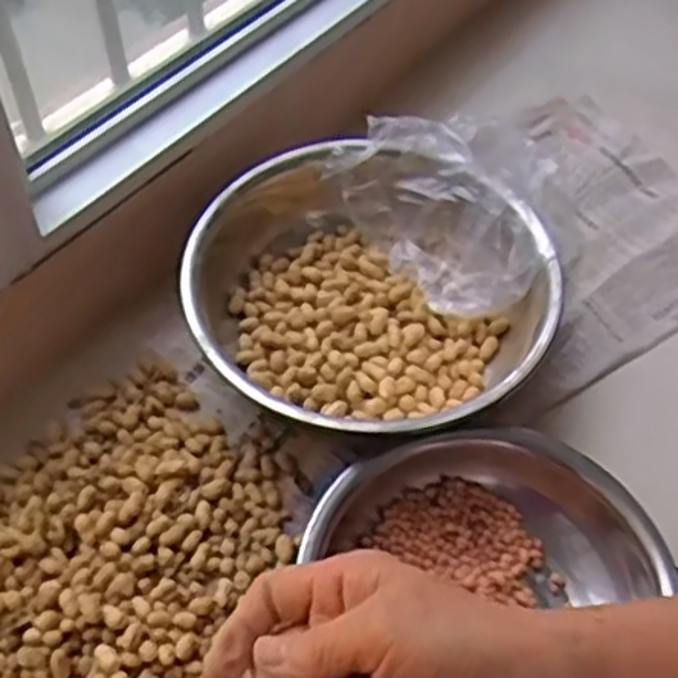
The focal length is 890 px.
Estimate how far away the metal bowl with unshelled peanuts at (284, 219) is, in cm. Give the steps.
Endpoints: (178, 285), (562, 285)
True size ≈ 41.2 cm
Size in the image = 562 - 178 = 384 px
Distance from the camera = focal length · true size / size in the image = 890 · 41.2 / 384 = 95.5 cm
